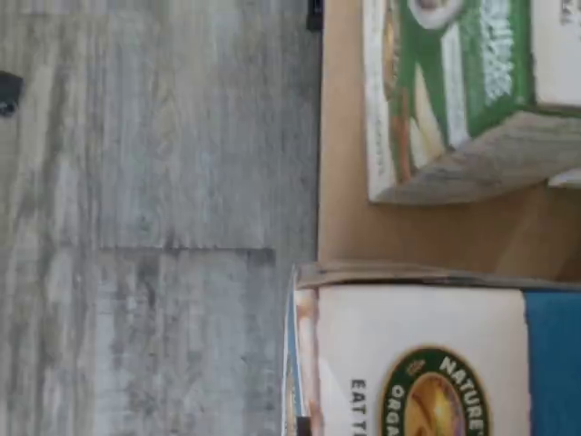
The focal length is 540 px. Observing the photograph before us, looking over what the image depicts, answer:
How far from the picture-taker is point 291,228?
41.5cm

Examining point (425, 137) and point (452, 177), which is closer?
point (425, 137)

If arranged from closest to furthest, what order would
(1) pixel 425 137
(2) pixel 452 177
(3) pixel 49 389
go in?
(1) pixel 425 137 < (2) pixel 452 177 < (3) pixel 49 389

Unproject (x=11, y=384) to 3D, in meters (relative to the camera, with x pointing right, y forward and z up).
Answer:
(-0.209, 0.402, -0.114)

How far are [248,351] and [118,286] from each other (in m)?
0.108

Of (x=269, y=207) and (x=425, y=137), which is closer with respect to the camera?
(x=425, y=137)

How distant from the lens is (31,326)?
1.329ft

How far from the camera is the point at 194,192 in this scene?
415 millimetres

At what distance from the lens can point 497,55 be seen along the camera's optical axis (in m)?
0.146

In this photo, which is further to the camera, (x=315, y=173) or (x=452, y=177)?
(x=315, y=173)

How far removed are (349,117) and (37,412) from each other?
306 mm

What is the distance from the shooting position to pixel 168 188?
41.5 centimetres

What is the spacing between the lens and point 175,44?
1.392ft

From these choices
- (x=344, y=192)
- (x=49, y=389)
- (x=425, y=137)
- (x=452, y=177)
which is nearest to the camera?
(x=425, y=137)

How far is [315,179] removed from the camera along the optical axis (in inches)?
16.46

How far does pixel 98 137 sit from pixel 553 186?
0.321 meters

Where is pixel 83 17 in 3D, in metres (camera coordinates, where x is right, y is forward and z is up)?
(-0.166, 0.425, 0.162)

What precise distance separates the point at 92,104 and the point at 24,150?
0.062 metres

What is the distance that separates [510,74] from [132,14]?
1.185 ft

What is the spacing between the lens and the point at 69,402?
40.1 centimetres

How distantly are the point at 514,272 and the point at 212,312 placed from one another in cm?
21.1

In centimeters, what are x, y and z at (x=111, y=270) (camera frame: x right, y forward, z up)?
(-13.9, 40.9, -3.1)

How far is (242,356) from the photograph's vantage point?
40.6cm
